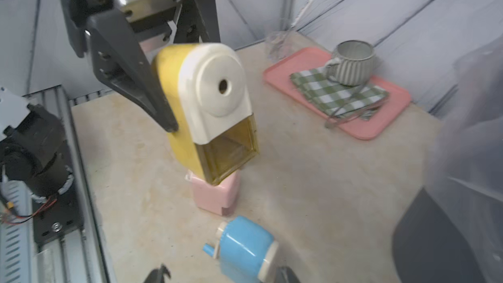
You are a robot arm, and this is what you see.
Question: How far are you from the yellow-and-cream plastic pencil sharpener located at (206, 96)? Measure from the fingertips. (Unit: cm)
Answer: 8.5 cm

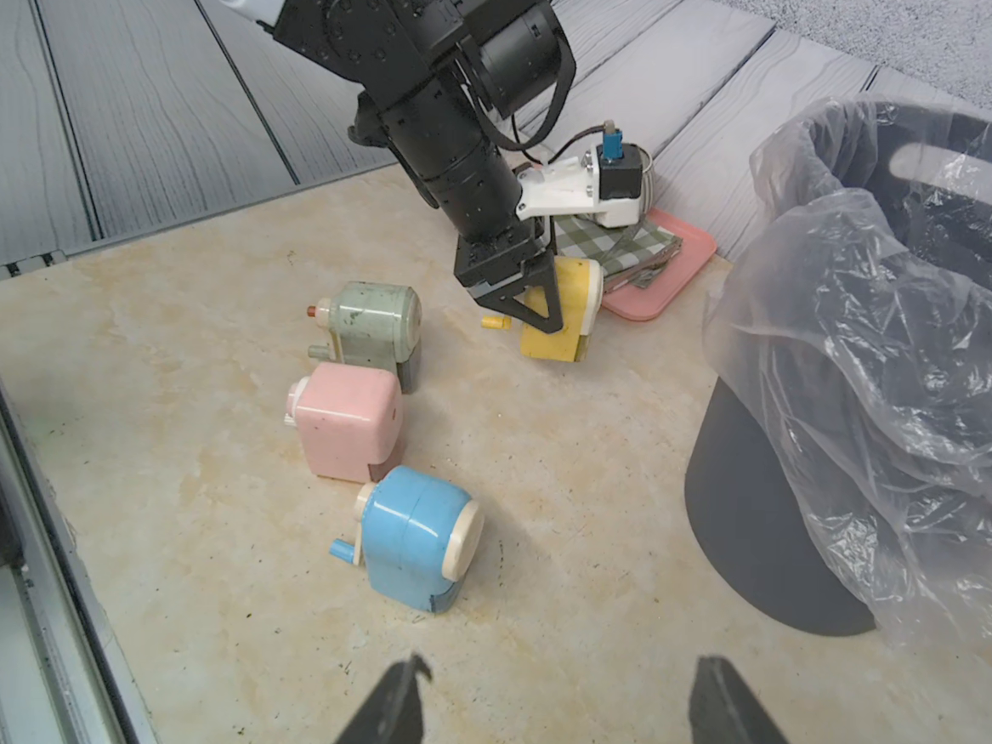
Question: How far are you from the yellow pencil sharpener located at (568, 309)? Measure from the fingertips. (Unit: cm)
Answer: 37.1 cm

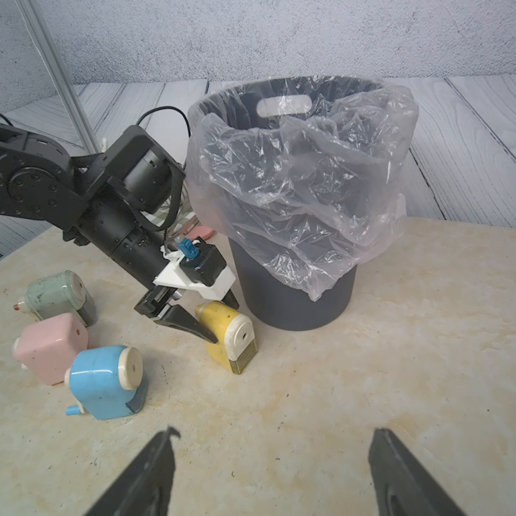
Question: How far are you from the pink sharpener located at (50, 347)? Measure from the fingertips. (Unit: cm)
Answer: 40.9 cm

